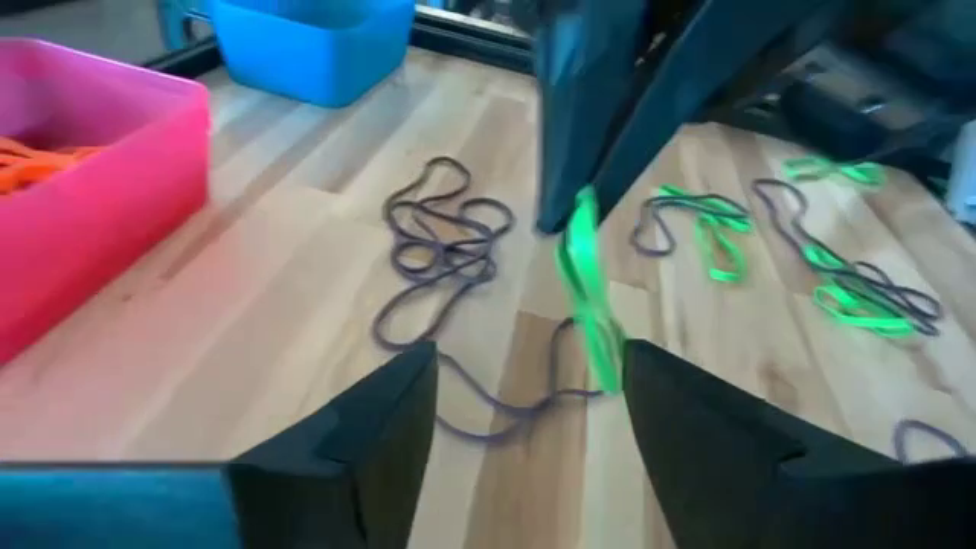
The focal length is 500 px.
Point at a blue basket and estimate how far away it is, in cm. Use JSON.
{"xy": [310, 51], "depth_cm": 39.1}
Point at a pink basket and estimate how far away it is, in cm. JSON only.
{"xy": [89, 218], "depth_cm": 21.7}
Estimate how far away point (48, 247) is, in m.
0.203
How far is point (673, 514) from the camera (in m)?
0.084
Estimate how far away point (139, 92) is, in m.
0.282
